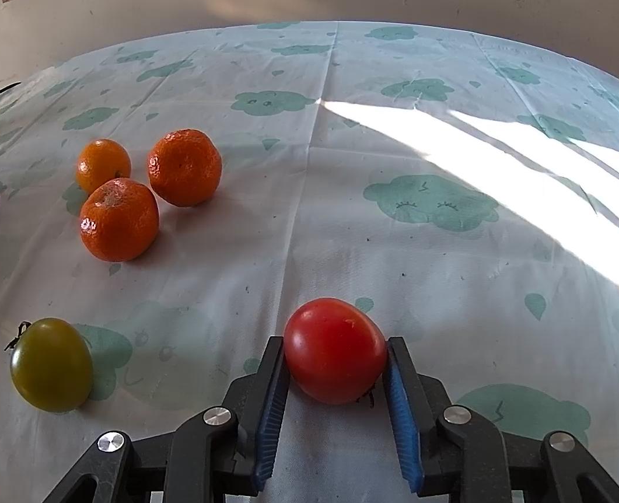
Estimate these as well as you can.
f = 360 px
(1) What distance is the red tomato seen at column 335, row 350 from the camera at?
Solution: ~9.9 centimetres
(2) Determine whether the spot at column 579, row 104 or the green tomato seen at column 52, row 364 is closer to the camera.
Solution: the green tomato seen at column 52, row 364
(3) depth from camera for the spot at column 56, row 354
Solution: ~10.3 centimetres
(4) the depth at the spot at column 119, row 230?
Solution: ~14.5 centimetres
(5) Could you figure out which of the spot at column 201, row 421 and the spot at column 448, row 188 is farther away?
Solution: the spot at column 448, row 188
